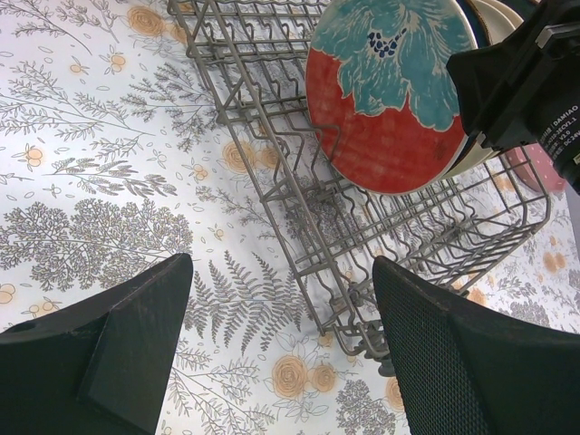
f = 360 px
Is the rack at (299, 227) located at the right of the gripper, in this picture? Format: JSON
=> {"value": true}
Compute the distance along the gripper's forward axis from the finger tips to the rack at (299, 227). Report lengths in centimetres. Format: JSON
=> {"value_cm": 17.3}
